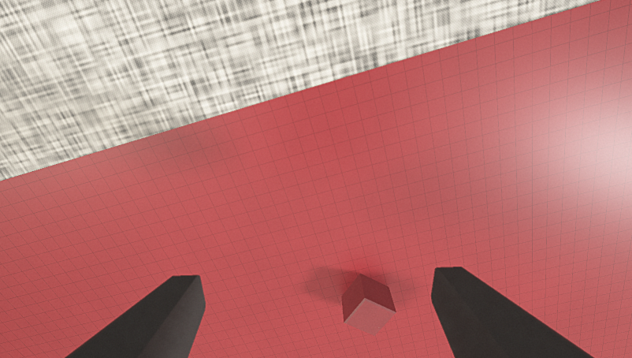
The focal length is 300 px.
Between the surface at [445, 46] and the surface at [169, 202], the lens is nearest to the surface at [445, 46].
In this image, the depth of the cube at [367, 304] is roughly 16.3 cm.
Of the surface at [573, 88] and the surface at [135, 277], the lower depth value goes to the surface at [573, 88].
